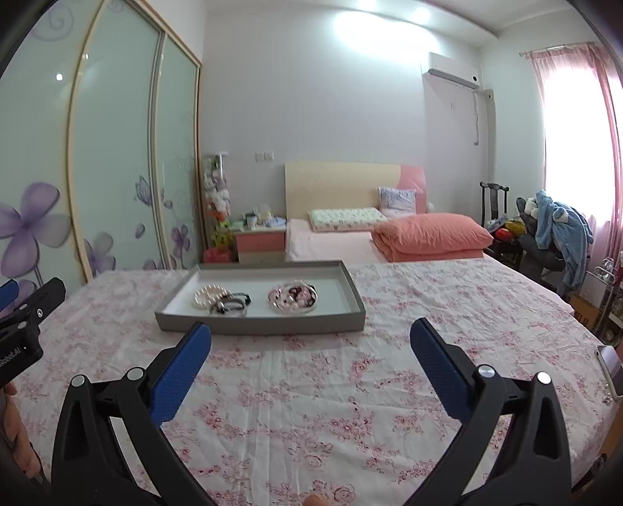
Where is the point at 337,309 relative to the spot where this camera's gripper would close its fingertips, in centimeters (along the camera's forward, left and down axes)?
(26.1, -4.2, 5.7)

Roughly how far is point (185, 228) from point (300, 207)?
1.093 m

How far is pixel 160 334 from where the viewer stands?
1.020ft

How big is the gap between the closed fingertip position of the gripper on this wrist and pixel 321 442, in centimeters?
14.4

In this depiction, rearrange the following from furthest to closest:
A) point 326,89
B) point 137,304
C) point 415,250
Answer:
point 326,89 > point 415,250 > point 137,304

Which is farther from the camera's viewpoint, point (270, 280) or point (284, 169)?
point (284, 169)

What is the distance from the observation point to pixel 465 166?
2.377 metres

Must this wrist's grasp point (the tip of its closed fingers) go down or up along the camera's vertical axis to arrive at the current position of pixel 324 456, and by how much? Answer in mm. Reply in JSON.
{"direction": "down", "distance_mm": 143}

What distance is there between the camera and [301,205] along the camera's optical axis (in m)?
2.291

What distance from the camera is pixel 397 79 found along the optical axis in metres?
2.005

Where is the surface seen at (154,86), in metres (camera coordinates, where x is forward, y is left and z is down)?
(1.094, 1.093, -1.159)

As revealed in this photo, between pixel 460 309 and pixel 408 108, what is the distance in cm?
255.6

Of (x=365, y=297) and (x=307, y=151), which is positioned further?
(x=307, y=151)

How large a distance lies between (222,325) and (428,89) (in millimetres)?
3023

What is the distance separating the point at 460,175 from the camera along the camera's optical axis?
2413 millimetres

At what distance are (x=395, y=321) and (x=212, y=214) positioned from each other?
2.112 m

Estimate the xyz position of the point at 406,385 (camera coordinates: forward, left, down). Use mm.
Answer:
(229, -108, 151)

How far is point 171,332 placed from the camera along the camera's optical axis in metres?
0.319

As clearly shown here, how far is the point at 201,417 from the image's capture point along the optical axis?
18.6 cm

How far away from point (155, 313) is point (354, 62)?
274.3 cm

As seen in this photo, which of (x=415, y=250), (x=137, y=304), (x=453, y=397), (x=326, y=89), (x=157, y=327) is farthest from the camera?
(x=326, y=89)

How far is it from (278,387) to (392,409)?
127 millimetres

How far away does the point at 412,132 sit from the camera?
2.217m

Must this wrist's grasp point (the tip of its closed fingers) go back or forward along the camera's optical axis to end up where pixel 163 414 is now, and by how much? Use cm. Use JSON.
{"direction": "back", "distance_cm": 7.4}

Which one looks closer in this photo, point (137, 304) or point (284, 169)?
point (137, 304)

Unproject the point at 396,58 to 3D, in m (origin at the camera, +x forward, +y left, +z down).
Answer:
(1.909, -0.957, -2.178)

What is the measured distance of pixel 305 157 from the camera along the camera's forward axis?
2233 mm
